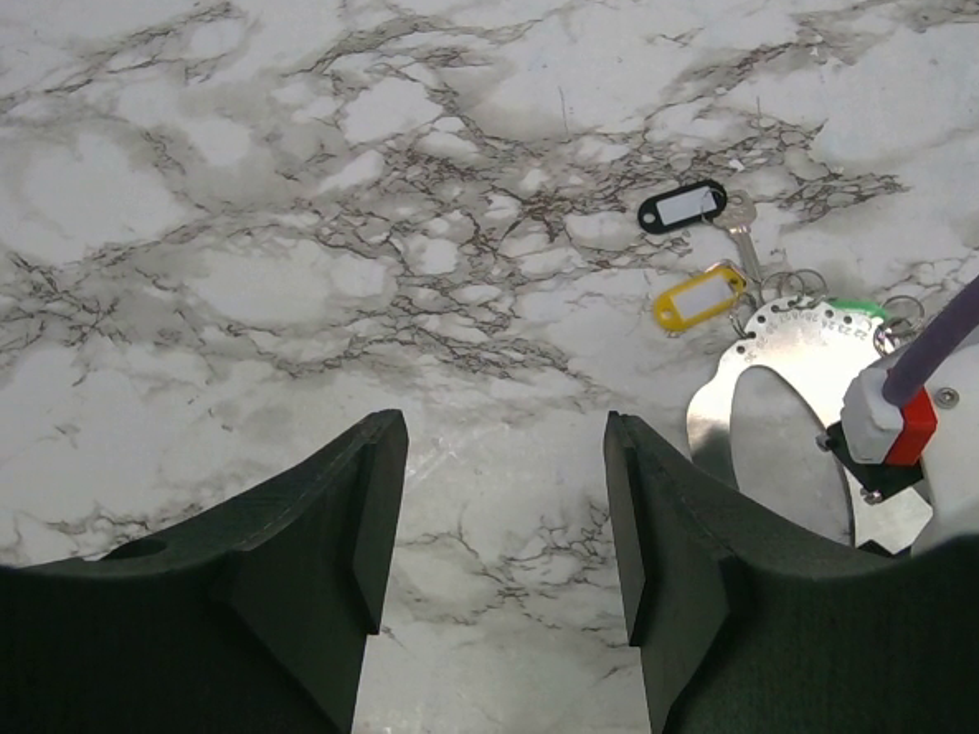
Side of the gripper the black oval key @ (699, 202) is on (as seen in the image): right
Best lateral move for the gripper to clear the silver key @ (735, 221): left.
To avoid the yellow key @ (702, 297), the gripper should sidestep left.
